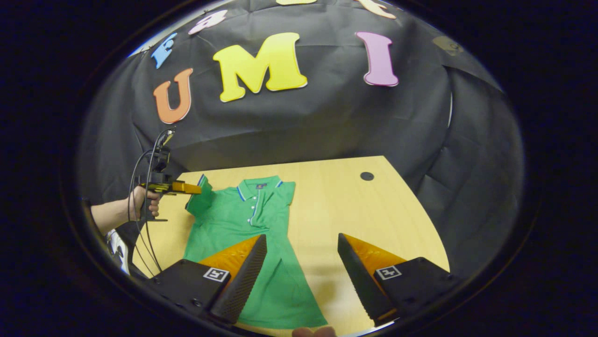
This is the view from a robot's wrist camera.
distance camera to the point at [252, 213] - 0.436m.
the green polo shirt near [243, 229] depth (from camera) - 0.386m.
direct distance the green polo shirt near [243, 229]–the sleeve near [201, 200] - 0.196m.
